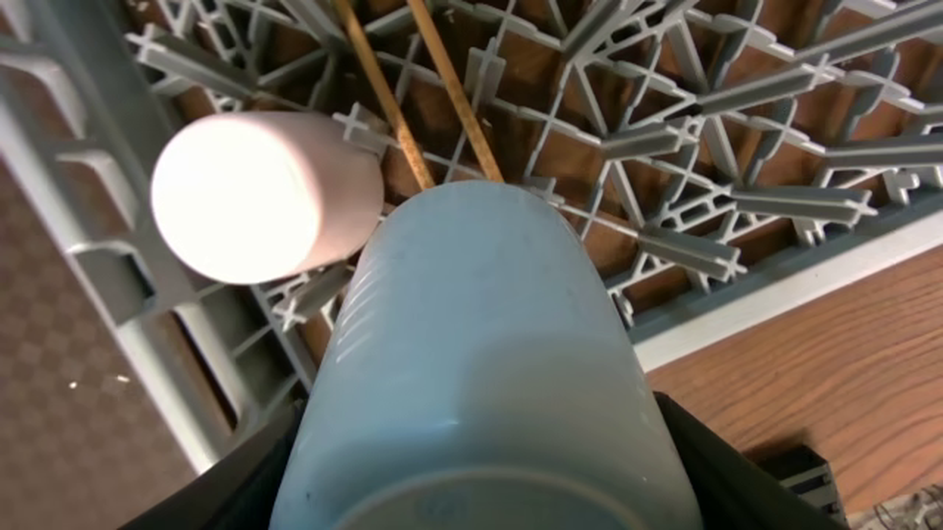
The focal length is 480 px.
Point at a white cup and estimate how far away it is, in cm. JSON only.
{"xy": [252, 199], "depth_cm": 15.5}
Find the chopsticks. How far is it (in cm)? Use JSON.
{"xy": [391, 103], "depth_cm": 23.2}
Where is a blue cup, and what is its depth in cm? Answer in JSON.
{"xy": [486, 370], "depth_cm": 6.4}
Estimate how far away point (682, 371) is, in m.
0.286
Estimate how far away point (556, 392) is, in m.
0.063
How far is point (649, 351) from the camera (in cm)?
25.2
